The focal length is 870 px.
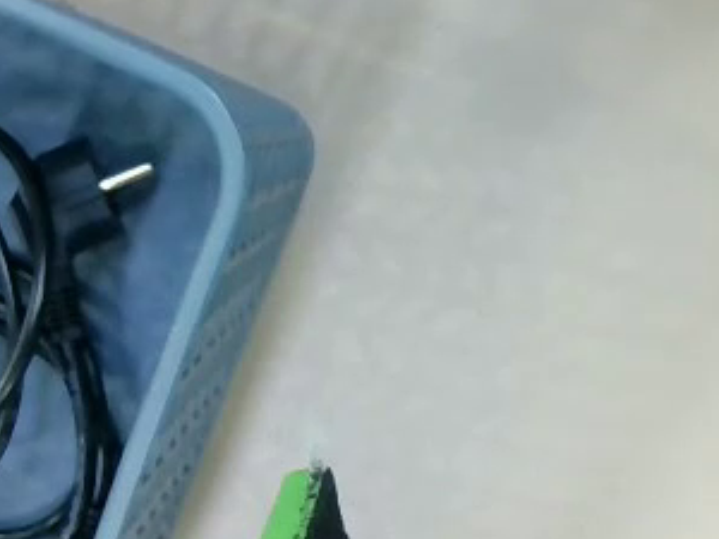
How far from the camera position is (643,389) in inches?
11.72

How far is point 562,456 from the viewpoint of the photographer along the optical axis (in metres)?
0.306

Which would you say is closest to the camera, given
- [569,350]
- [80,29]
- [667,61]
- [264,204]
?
[80,29]

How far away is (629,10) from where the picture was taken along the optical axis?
0.276 meters

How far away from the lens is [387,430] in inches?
12.37

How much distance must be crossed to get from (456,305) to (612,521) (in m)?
0.102

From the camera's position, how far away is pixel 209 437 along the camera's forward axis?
31.6cm

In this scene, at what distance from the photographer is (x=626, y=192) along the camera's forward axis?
0.942ft

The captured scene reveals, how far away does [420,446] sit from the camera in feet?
1.029

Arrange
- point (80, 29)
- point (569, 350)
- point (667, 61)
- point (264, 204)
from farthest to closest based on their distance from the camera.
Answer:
point (569, 350)
point (667, 61)
point (264, 204)
point (80, 29)

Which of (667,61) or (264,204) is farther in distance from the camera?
(667,61)

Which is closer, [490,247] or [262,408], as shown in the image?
[490,247]

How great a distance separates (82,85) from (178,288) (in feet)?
0.273

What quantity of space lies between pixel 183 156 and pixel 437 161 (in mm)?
90

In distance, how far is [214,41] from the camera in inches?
11.78

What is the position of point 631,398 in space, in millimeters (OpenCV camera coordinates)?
(97, 47, 299)

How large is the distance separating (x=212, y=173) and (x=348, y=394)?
0.306 feet

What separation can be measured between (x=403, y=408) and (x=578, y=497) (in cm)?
7.4

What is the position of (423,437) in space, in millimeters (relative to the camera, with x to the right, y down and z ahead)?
(23, 61, 313)

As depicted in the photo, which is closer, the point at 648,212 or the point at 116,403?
the point at 648,212

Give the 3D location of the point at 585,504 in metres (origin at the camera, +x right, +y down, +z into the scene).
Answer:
(0.084, 0.088, 0.308)

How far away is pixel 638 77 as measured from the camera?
28.0 cm

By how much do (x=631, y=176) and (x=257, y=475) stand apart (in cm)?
17.6
